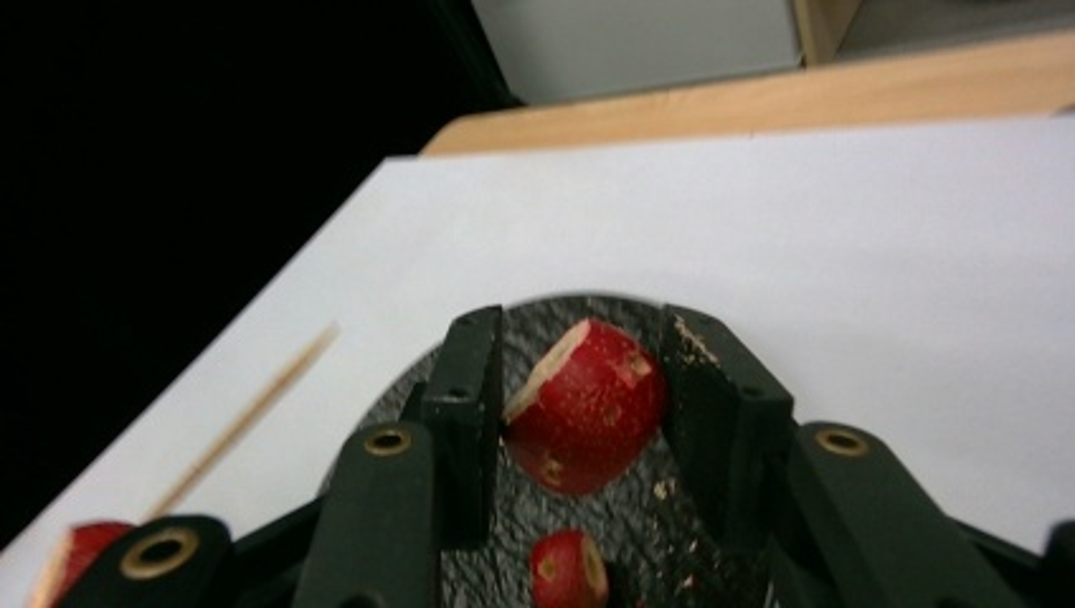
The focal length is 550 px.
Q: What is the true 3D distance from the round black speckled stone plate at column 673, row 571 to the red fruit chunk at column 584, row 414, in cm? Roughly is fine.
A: 12
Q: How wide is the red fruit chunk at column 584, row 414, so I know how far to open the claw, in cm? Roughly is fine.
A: 3
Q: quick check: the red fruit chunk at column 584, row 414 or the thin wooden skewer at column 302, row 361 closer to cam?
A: red fruit chunk
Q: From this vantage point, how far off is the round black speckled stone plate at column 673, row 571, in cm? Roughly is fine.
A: 18
